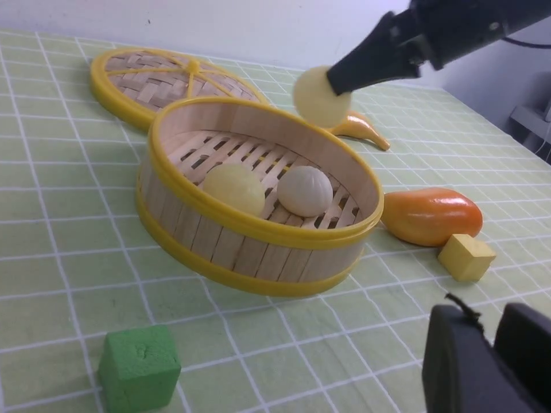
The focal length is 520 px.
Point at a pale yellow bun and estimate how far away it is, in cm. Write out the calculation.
Pixel: (322, 108)
Opposite edges: (301, 75), (339, 122)
Apparent span = sqrt((339 - 301)^2 + (122 - 75)^2) = 60 px
True span ≈ 5.7 cm
Depth = focal length * true span / apparent span = 520 * 5.7 / 60 = 49.4 cm
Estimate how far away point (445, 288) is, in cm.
50.7
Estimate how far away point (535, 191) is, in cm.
82.3
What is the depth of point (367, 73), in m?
0.443
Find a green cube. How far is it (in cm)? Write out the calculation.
Pixel: (138, 363)
Opposite edges: (99, 376), (179, 363)
Apparent span = sqrt((179 - 99)^2 + (376 - 363)^2) = 81 px
True span ≈ 4.8 cm
Depth = focal length * true span / apparent span = 520 * 4.8 / 81 = 30.8 cm
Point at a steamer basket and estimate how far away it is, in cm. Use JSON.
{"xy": [279, 254], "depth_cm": 38.8}
